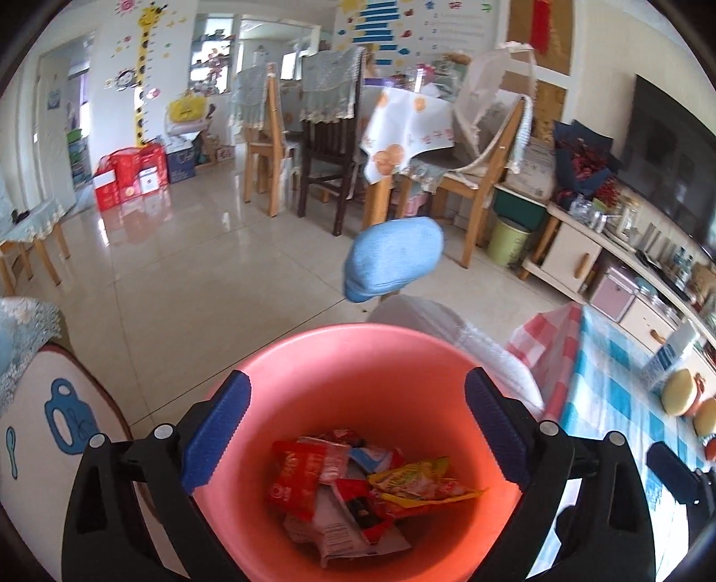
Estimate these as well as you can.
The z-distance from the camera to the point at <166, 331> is 81.8 centimeters.
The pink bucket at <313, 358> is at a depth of 21.1 centimeters.
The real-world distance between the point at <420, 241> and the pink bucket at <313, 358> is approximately 36.7 centimeters.
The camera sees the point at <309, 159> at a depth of 134.9 centimeters.
